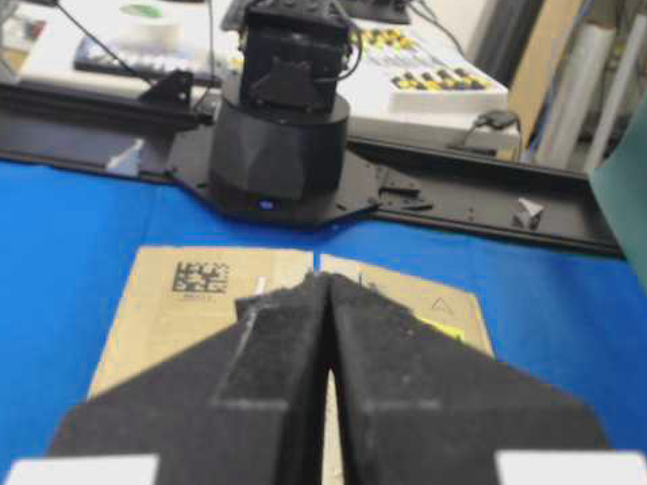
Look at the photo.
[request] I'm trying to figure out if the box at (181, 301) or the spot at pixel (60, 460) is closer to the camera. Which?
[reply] The spot at pixel (60, 460)
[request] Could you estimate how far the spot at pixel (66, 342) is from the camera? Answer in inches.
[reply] Approx. 23.7 in
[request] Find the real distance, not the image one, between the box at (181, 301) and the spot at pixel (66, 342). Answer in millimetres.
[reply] Approx. 164 mm
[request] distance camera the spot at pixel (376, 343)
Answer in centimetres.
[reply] Approx. 12.0 cm
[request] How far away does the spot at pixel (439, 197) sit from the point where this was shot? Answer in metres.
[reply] Approx. 0.936 m
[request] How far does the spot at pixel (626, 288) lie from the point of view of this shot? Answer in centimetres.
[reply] Approx. 83.6 cm
